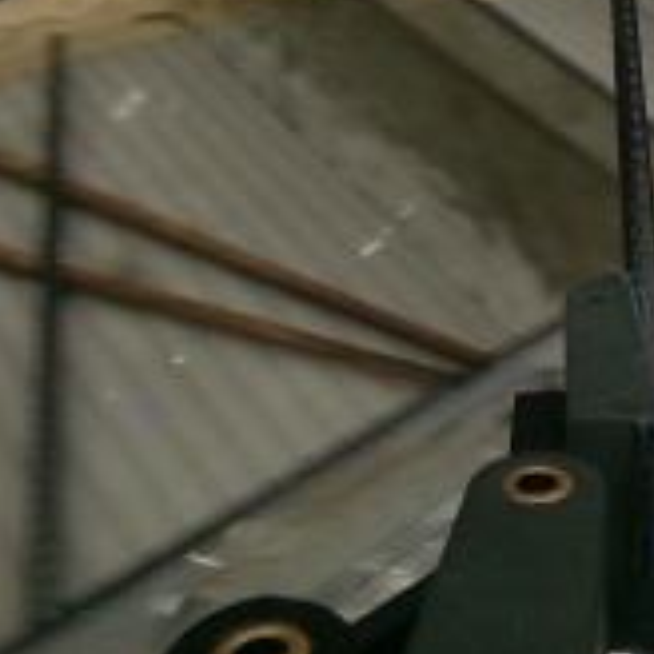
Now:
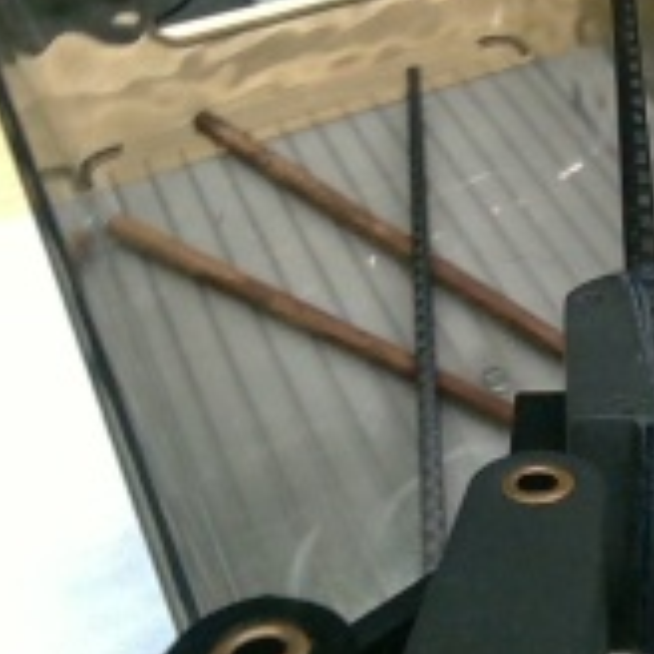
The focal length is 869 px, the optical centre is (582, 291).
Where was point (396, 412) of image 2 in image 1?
[23, 305]
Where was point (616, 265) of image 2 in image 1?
[250, 178]
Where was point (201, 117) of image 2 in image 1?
out of view
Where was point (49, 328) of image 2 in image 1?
out of view
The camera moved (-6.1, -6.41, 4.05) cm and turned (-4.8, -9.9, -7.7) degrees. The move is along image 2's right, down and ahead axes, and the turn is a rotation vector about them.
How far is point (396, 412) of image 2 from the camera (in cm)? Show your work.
In image 1: (23, 305)
Lens distortion: small
Without the rotation = (23, 305) rotated by (4.8, 9.9, 7.7) degrees = (221, 175)
Shift in y = 175 − 412 = -237 px
Pixels from centre = 175 − 291 = -116 px
Depth = (focal length × move down − pixels from centre × move ahead) / shift = (869 × (-6.41) − (-116) × 4.05) / (-237) = (-5570.29 − (-469.8)) / (-237) = -5100.49 / (-237) = 21.5 cm
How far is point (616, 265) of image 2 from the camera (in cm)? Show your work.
In image 1: (250, 178)
Lens distortion: small
Without the rotation = (250, 178) rotated by (4.8, 9.9, 7.7) degrees = (431, 78)
Shift in y = 78 − 265 = -187 px
Pixels from centre = 78 − 291 = -213 px
Depth = (focal length × move down − pixels from centre × move ahead) / shift = (869 × (-6.41) − (-213) × 4.05) / (-187) = (-5570.29 − (-862.65)) / (-187) = -4707.64 / (-187) = 25.2 cm
